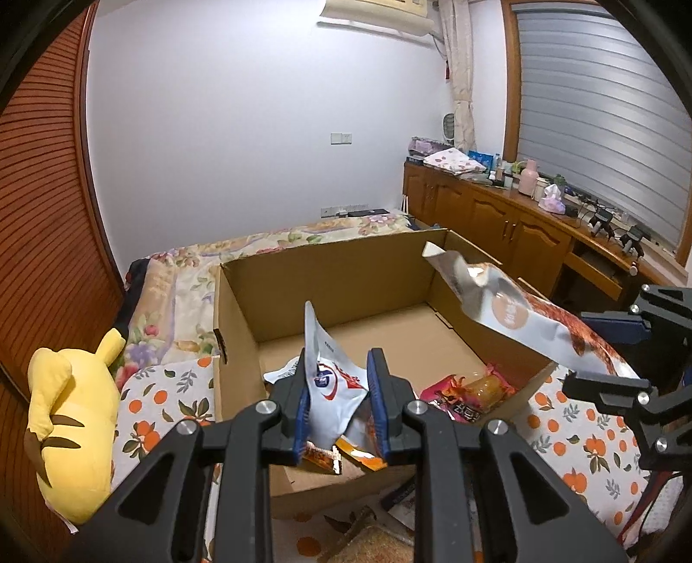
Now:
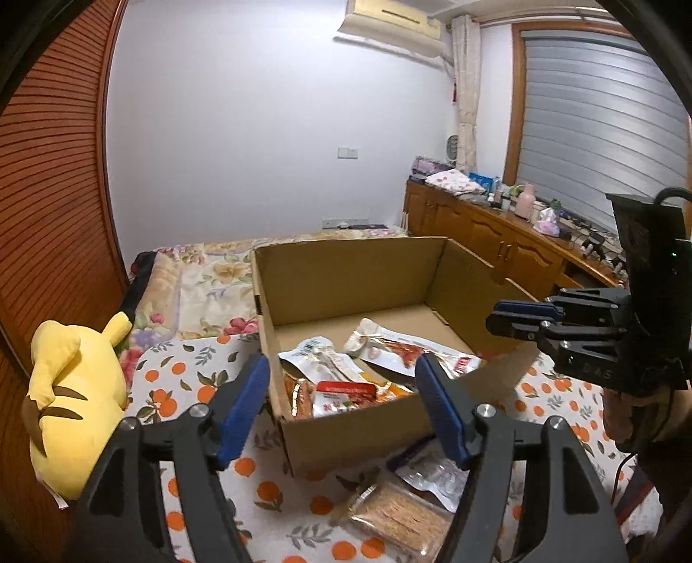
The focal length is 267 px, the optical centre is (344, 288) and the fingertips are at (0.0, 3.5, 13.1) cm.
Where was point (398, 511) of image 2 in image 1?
[389, 556]
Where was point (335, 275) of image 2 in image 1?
[319, 282]
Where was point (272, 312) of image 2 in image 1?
[252, 328]
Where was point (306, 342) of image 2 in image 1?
[293, 360]
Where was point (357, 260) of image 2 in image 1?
[344, 264]
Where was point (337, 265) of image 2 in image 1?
[320, 271]
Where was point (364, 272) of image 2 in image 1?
[352, 276]
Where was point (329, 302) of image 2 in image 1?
[317, 311]
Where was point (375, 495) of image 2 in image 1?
[364, 539]
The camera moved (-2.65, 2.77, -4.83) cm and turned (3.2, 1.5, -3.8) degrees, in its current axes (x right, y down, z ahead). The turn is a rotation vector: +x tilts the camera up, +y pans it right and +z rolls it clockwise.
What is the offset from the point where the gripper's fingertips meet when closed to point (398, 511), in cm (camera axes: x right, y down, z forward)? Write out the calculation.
Same point in image 1: (389, 556)
Lens distortion: too large to triangulate
Depth by eye ≈ 15.7 cm
Right of the camera ≈ 4.4 cm
Down from the camera ≈ 18.3 cm
From the fingertips = (right, down, depth) − fingertips = (4.4, 18.3, 15.7) − (0.0, 3.5, 13.1) = (4.4, 14.8, 2.6) cm
Between the fingers? no
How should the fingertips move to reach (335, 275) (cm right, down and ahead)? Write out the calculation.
Same point in image 1: (319, 282)
Lens distortion: small
With the camera's turn undone = (319, 282) rotated by (-3.2, -1.5, 3.8) degrees = (312, 295)
Parallax in x = 312 − 335 = -23 px
Pixels from centre = 312 − 344 = -32 px
Depth = (focal length × move right − pixels from centre × move ahead) / parallax = (267 × (-2.65) − (-32) × (-4.83)) / (-23) = (-707.55 − 154.56) / (-23) = -862.11 / (-23) = 37.5 cm
Right of the camera = (x − centre x) × depth / focal length = (335 − 344) × 37.5 / 267 = -1.3 cm
Down from the camera = (y − centre y) × depth / focal length = (275 − 288) × 37.5 / 267 = -1.8 cm
From the fingertips = (right, down, depth) − fingertips = (-1.3, -1.8, 37.5) − (0.0, 3.5, 13.1) = (-1.3, -5.3, 24.4) cm
Between the fingers? no
